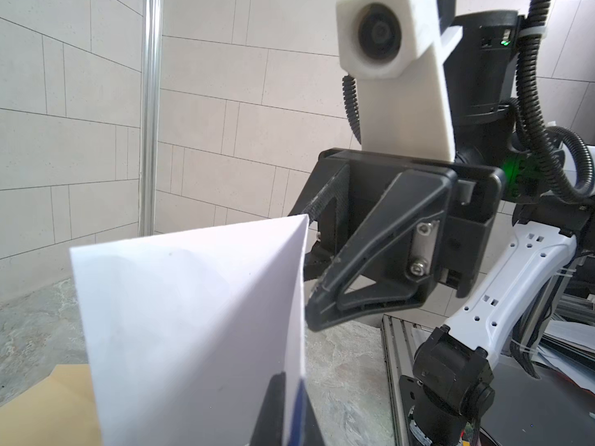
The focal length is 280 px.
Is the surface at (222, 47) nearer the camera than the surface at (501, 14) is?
No.
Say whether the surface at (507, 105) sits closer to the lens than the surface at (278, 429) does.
No.
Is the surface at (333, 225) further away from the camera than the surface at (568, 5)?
No.
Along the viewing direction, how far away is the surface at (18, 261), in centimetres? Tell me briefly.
Depth: 51.7cm.
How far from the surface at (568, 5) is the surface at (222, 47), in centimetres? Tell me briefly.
Close to 69.9cm.
